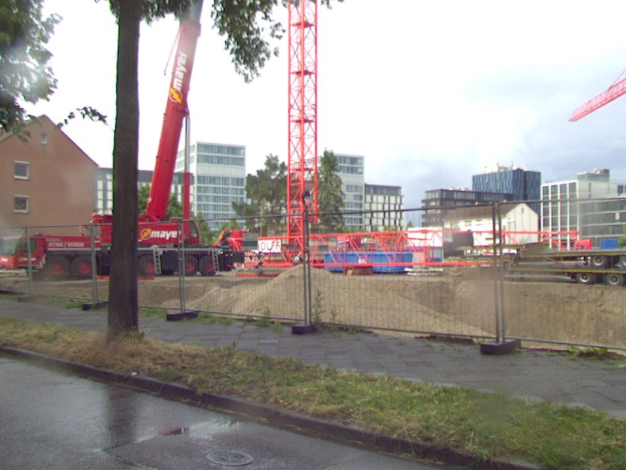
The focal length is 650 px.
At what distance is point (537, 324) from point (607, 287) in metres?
3.71

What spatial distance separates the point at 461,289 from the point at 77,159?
38.1 meters

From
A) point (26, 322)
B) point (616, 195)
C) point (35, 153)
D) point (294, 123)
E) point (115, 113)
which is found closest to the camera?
point (616, 195)

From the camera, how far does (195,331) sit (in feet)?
37.7

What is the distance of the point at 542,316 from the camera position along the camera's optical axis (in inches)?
1240

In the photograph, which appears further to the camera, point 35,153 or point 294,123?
point 294,123

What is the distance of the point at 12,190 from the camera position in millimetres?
53859

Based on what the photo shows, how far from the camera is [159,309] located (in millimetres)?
13790

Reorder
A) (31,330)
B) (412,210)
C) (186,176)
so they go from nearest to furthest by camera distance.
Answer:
1. (412,210)
2. (31,330)
3. (186,176)

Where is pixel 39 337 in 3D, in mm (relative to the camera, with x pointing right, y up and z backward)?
(-4289, -1557, -10302)

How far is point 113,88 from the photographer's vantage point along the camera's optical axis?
344 inches

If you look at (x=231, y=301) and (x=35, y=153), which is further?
(x=35, y=153)

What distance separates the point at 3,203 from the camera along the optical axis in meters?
53.3

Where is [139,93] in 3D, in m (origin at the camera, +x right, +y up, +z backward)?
(-2.36, 1.87, -8.89)

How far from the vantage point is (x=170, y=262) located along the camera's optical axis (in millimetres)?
13643

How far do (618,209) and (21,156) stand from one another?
54.6 meters

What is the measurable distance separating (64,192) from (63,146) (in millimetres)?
3892

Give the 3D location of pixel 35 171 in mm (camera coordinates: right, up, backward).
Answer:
(-23390, 5202, -55398)

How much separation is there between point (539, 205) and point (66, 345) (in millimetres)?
6828

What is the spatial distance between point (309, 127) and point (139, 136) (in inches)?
2105

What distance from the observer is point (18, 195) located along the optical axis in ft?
178

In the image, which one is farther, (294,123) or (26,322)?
(294,123)

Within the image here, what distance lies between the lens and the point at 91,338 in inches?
411
